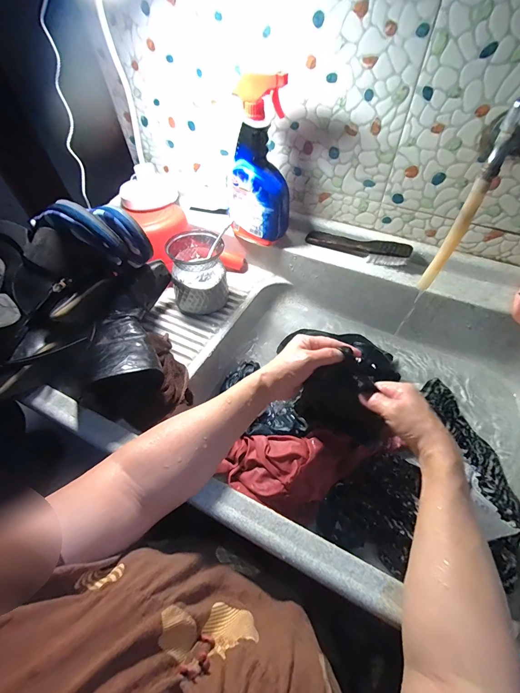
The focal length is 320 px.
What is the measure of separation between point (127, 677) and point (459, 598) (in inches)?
10.34

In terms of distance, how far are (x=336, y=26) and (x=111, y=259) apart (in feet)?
1.447

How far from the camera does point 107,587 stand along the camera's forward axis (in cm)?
24.4

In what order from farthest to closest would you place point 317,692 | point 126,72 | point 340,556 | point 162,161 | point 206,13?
point 162,161
point 126,72
point 206,13
point 340,556
point 317,692

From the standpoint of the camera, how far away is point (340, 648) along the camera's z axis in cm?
44.1

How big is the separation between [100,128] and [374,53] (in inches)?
21.12

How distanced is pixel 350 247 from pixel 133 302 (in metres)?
0.412

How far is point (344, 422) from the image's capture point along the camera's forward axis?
1.791 ft

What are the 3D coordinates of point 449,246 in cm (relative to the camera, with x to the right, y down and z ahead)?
(27.7, -14.7, 46.3)

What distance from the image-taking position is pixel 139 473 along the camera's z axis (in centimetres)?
32.9

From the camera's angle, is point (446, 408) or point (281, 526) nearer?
point (281, 526)

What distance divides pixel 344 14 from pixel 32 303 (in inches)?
22.14

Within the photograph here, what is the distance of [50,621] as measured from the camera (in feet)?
0.641

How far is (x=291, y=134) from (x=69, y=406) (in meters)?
0.568

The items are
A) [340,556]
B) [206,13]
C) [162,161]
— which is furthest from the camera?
[162,161]

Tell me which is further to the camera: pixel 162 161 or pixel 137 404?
pixel 162 161

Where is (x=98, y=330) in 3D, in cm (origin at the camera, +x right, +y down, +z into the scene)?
(-24.2, -2.4, 47.3)

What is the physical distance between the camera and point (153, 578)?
0.269m

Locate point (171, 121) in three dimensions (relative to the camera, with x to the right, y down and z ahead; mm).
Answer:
(-176, -444, 625)

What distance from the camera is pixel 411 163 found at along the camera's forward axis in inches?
19.66

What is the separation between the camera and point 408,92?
43.7 cm

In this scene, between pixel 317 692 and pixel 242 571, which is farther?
pixel 242 571

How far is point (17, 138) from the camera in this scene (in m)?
0.921
